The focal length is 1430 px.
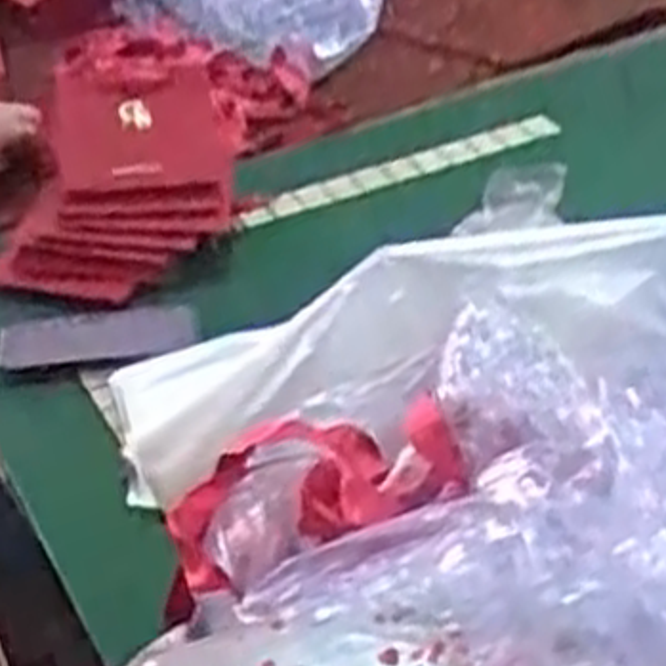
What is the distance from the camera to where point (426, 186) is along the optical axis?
1373mm

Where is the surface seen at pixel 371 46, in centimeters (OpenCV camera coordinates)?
(4.1, -31.3, 161.9)

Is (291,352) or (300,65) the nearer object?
(291,352)

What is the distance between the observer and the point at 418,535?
0.543 m

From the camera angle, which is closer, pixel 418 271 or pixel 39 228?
pixel 418 271

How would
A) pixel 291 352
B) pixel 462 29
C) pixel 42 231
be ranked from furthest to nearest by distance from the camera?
pixel 462 29, pixel 42 231, pixel 291 352

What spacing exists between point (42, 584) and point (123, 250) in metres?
0.302

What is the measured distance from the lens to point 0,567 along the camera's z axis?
1.202 meters

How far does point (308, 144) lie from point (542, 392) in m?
0.775

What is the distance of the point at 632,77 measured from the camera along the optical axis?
145.5 cm

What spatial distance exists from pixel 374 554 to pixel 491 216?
1.767ft

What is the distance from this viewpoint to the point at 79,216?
1.253 m

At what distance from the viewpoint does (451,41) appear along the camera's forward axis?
1.644 metres

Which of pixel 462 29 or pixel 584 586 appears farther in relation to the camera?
pixel 462 29

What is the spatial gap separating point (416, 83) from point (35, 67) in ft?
1.474

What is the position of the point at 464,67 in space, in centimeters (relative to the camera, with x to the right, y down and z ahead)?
(14.5, -29.2, 163.4)

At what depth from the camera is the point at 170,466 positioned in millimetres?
1009

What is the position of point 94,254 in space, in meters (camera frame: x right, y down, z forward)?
(-0.210, -0.068, 1.265)

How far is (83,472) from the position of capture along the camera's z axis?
1147 mm

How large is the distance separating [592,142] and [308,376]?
59.0 cm

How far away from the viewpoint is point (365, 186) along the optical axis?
1375mm

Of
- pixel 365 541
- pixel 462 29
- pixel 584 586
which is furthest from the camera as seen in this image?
pixel 462 29

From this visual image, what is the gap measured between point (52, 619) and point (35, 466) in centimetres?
15.3
